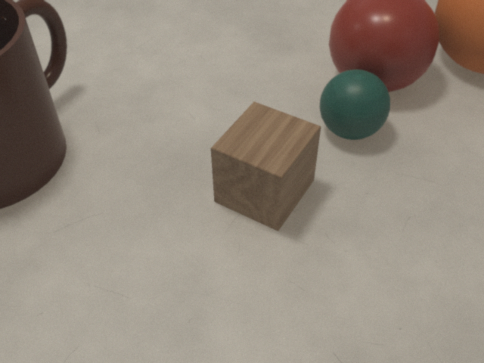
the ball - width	1.6 inches
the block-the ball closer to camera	The block
